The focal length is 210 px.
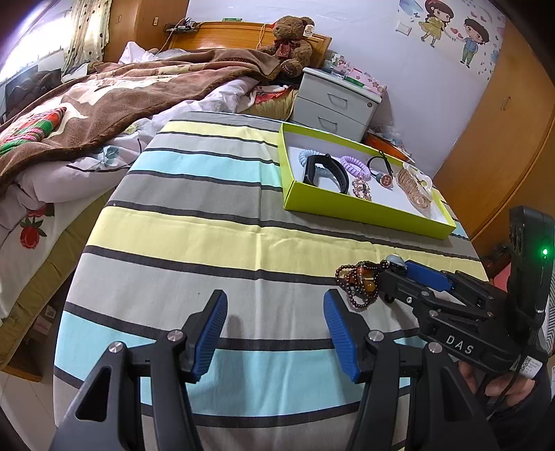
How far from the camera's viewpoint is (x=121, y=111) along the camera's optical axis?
1.162 ft

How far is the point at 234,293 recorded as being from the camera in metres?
0.14

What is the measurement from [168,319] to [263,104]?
92.3 centimetres

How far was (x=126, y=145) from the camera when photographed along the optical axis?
1.078 feet

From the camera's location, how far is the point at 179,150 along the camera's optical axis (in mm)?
232

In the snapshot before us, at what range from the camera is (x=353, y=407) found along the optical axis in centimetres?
10.5

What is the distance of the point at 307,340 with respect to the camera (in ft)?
0.44

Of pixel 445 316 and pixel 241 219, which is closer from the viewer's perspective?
pixel 445 316

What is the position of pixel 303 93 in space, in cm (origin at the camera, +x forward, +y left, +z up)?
(87.3, -14.3, 71.8)

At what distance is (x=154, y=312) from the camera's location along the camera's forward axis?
0.387 feet

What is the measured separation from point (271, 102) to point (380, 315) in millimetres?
964

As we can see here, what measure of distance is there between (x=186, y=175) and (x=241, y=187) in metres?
0.06

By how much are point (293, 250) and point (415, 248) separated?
171 mm

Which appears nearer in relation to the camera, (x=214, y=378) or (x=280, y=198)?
(x=214, y=378)

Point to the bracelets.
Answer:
(357,284)

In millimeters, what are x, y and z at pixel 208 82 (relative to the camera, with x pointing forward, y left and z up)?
(591, 238, 564)

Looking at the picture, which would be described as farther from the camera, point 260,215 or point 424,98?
point 424,98

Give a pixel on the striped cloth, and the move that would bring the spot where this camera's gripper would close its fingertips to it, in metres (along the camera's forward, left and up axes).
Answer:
(208, 236), offset (0.035, 0.053, 0.036)

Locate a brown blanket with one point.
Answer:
[121,93]

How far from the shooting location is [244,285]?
0.15 m
